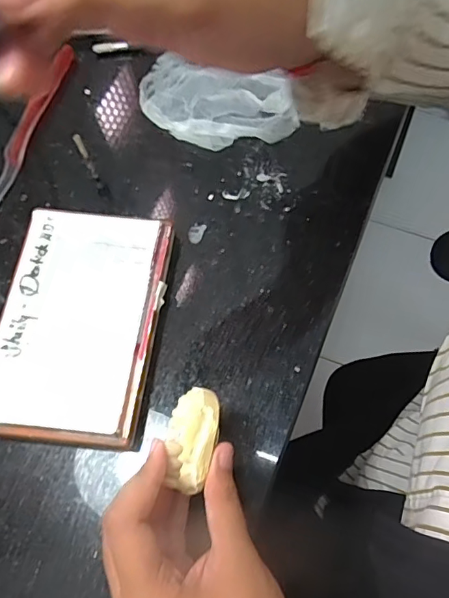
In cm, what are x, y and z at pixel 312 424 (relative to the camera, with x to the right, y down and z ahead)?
(11.9, 17.1, 62.6)

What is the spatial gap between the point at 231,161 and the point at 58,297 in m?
0.163

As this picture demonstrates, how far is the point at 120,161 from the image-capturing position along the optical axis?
38.7 cm

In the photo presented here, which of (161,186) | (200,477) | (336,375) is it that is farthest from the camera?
(336,375)

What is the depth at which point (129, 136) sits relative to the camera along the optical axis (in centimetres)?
39.8

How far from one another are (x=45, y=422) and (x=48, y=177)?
0.630 ft

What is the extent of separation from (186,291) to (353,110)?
0.152 meters

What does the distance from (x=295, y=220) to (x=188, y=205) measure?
0.258ft

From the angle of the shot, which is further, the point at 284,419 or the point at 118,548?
the point at 284,419

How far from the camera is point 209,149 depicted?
386 mm

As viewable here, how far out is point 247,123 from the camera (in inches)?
15.40

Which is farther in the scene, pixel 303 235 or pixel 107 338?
pixel 303 235

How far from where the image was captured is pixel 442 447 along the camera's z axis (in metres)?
0.260

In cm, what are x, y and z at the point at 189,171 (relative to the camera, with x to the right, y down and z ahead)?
(-2.3, -9.2, 38.0)

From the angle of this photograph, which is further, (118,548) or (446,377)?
(446,377)

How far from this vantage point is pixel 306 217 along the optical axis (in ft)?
1.165

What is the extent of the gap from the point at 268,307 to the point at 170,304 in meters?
0.066

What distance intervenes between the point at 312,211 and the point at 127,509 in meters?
0.241

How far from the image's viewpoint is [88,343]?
0.306m

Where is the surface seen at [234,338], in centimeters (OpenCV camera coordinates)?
(0.8, 2.7, 32.0)

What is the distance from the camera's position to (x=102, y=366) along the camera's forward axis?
0.299m

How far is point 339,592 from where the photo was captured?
0.494 m

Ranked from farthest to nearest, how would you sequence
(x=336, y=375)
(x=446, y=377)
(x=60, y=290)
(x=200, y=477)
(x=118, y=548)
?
(x=336, y=375) > (x=60, y=290) > (x=446, y=377) > (x=200, y=477) > (x=118, y=548)
